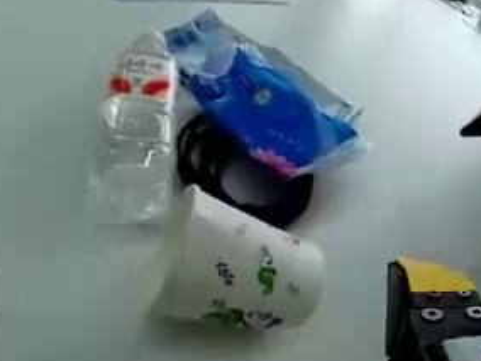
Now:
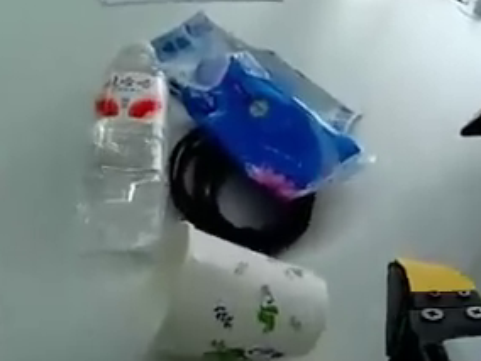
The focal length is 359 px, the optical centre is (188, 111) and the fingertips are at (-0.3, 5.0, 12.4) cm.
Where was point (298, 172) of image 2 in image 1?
[299, 154]
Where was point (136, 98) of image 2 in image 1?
[148, 79]
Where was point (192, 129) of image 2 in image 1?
[198, 114]
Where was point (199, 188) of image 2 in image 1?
[204, 166]
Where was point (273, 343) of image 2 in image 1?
[272, 307]
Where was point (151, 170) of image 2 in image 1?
[161, 142]
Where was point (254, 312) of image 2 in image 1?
[254, 273]
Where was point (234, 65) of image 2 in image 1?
[240, 56]
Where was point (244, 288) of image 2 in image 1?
[245, 249]
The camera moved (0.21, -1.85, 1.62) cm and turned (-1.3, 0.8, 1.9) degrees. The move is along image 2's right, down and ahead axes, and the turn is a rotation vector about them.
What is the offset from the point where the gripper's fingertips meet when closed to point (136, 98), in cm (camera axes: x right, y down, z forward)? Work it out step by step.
Match in image 1: (148, 79)
Lens distortion: small
With the camera's turn undone = (148, 79) rotated by (1.3, -0.8, -1.9) degrees = (142, 72)
Disparity in y = 72 - 98 = -26 px
Pixels from centre = 72 - 111 = -39 px
Depth = (focal length · move down - pixels from centre · move ahead) / disparity = (359 · (-1.85) - (-39) · 1.62) / (-26) = (-664.15 - (-63.18)) / (-26) = -600.97 / (-26) = 23.1 cm
Right of the camera = (x - centre x) · depth / focal length = (136 - 188) · 23.1 / 359 = -3.3 cm
Down from the camera = (y - centre y) · depth / focal length = (98 - 111) · 23.1 / 359 = -0.8 cm
From the fingertips = (right, down, depth) - fingertips = (-3.3, -0.8, 23.1) - (-0.3, 5.0, 12.4) = (-3.0, -5.8, 10.7) cm
If I closed now, would that point be between the fingertips? no
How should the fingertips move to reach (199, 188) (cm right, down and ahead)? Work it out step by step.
Match in image 1: (204, 166)
Lens distortion: small
With the camera's turn undone = (204, 166) rotated by (1.3, -0.8, -1.9) degrees = (201, 157)
Disparity in y = 157 - 188 = -31 px
Pixels from centre = 157 - 111 = 46 px
Depth = (focal length · move down - pixels from centre · move ahead) / disparity = (359 · (-1.85) - 46 · 1.62) / (-31) = (-664.15 - 74.52) / (-31) = -738.67 / (-31) = 23.8 cm
Right of the camera = (x - centre x) · depth / focal length = (199 - 188) · 23.8 / 359 = 0.7 cm
Down from the camera = (y - centre y) · depth / focal length = (188 - 111) · 23.8 / 359 = 5.1 cm
From the fingertips = (right, down, depth) - fingertips = (0.7, 5.1, 23.8) - (-0.3, 5.0, 12.4) = (1.0, 0.1, 11.4) cm
If I closed now, would that point be between the fingertips? no
